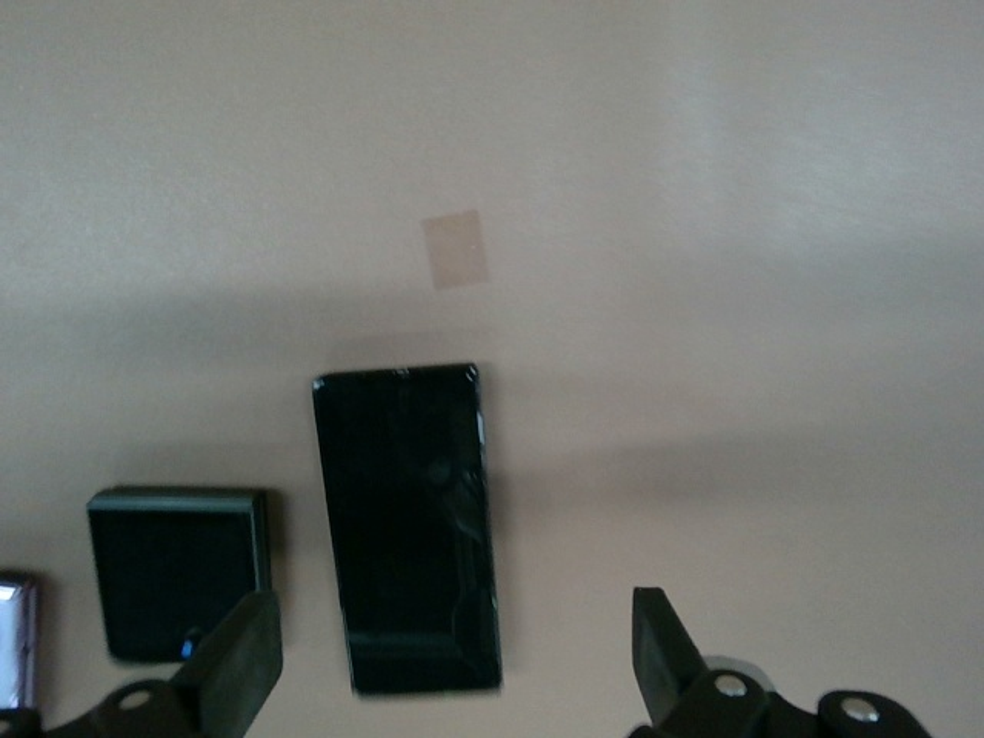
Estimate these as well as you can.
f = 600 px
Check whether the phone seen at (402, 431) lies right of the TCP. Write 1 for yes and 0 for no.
0

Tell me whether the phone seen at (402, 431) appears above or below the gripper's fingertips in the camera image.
above

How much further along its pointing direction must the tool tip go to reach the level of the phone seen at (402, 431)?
0.091 m

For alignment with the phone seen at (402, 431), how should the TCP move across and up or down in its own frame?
0.030 m to the left; 0.031 m up

